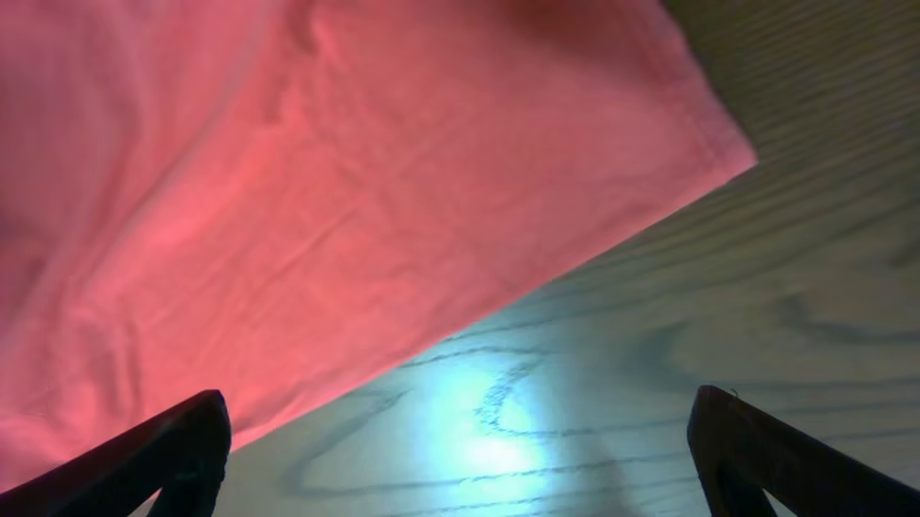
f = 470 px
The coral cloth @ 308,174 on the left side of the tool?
Yes.
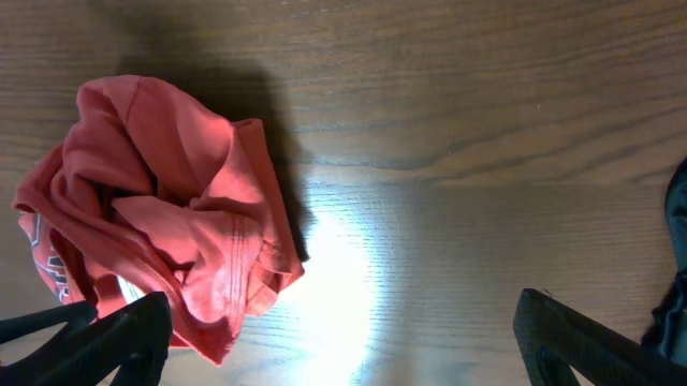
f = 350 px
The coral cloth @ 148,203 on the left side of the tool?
Yes.
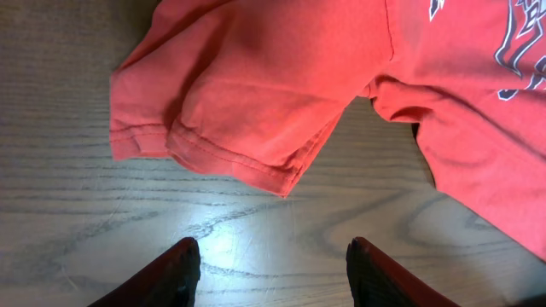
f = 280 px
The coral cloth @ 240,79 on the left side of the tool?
Yes.
